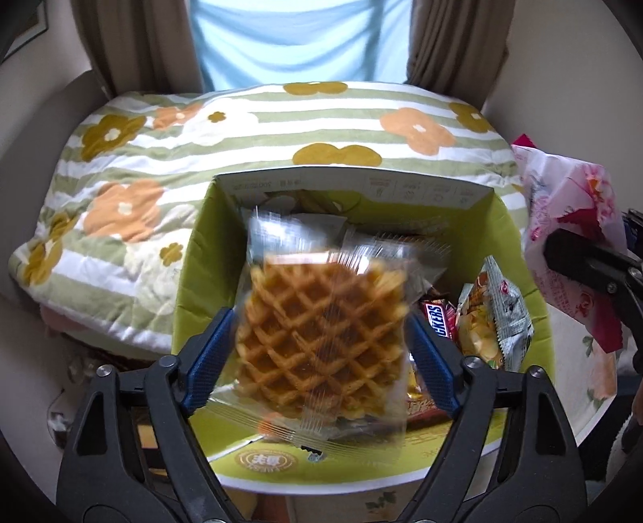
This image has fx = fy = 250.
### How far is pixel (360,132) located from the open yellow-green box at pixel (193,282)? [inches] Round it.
30 inches

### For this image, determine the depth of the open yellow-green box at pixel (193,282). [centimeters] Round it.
17 centimeters

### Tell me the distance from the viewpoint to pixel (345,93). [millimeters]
879 millimeters

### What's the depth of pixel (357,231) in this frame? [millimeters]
288 millimeters

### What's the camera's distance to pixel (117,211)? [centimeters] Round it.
51 centimeters

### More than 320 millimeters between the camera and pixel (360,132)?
yes

